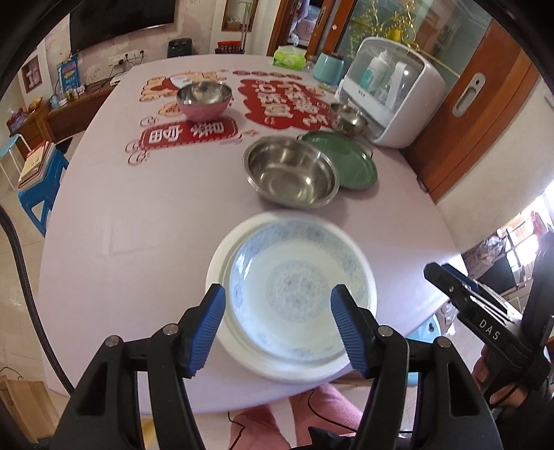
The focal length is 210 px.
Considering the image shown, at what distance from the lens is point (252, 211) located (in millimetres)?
321

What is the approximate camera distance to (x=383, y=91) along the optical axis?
1.372 ft

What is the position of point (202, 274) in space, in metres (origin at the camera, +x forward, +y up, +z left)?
(0.259, -0.051, 0.095)

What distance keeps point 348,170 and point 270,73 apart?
0.547 m

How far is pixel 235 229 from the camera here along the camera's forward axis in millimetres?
278

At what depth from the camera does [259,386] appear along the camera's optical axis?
20.7 cm

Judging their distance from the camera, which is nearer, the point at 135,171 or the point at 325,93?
the point at 135,171

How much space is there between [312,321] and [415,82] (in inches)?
20.73

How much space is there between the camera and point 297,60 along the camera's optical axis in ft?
2.214

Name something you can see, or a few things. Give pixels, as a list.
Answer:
- pale tiled floor (10,263)

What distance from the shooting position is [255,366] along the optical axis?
0.202m

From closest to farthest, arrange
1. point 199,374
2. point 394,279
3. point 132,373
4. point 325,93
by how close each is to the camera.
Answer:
point 132,373 → point 199,374 → point 394,279 → point 325,93

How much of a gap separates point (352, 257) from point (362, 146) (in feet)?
1.130

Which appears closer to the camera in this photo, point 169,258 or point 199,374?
point 199,374

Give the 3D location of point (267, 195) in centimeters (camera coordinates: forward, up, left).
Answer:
(27.9, 5.2, 1.1)

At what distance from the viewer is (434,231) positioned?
0.407 m

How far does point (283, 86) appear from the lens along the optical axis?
1.910ft

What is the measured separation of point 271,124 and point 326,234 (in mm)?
299
